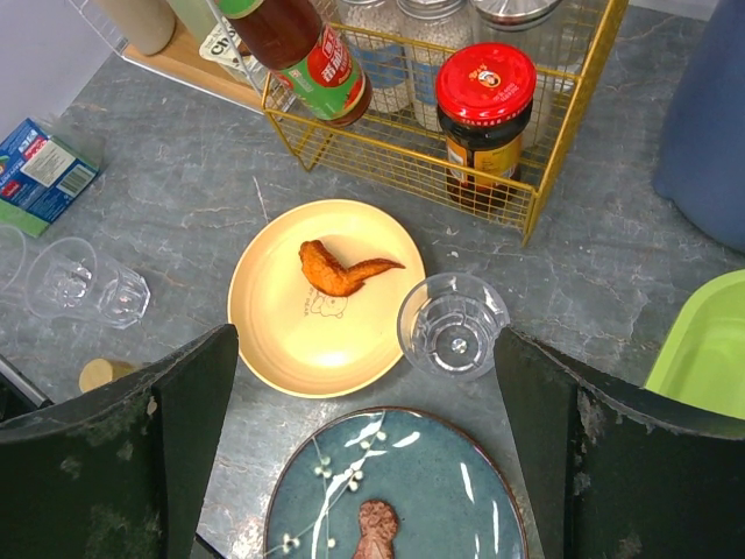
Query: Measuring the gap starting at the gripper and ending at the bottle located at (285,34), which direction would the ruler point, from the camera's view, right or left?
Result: Left.
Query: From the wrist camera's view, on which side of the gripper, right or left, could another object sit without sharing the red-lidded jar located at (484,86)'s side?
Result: Left.
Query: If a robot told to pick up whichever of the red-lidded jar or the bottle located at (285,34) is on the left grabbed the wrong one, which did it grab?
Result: The red-lidded jar.
